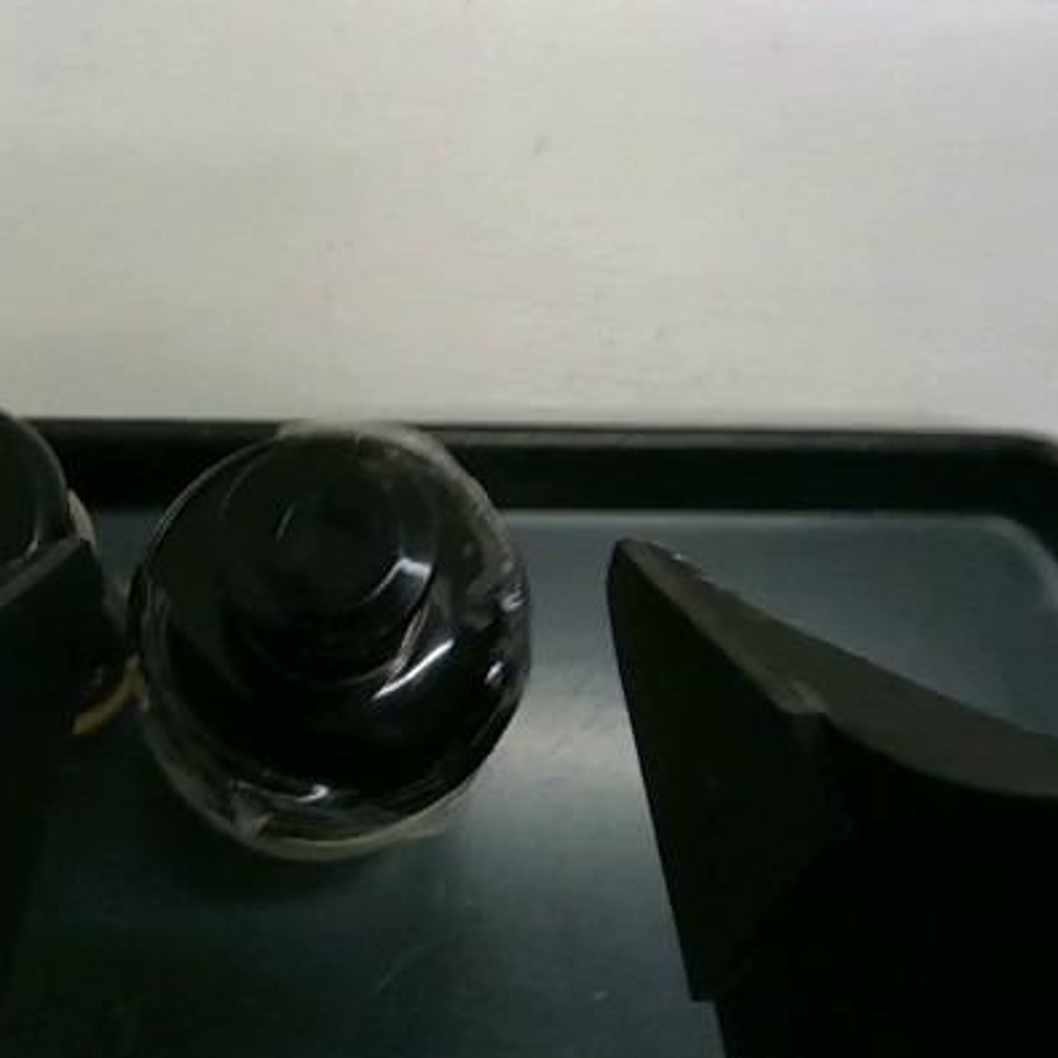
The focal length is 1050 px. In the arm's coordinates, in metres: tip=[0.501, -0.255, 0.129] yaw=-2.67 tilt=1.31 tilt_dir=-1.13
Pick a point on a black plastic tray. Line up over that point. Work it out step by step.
Black plastic tray: pixel (981, 566)
Spot straight below the gripper: (348, 565)
Offset right in the image: about 0.177 m
Offset up in the image: about 0.038 m
Image right, in the arm's axes = (cos(yaw), sin(yaw)) = (cos(-2.67), sin(-2.67)) = (-0.891, -0.454)
Image up, in the arm's axes = (-sin(yaw), cos(yaw)) = (0.454, -0.891)
Move = offset right * image right + offset up * image up = 0.177 * (-0.891, -0.454) + 0.038 * (0.454, -0.891) = (-0.140, -0.114) m
Target = tip + move = (0.501, -0.255) + (-0.140, -0.114) = (0.361, -0.369) m
Distance to move = sqrt((-0.140)^2 + (-0.114)^2) = 0.181 m
Lined up before the move (within 0.02 m)? 0.181 >= 0.02, so no
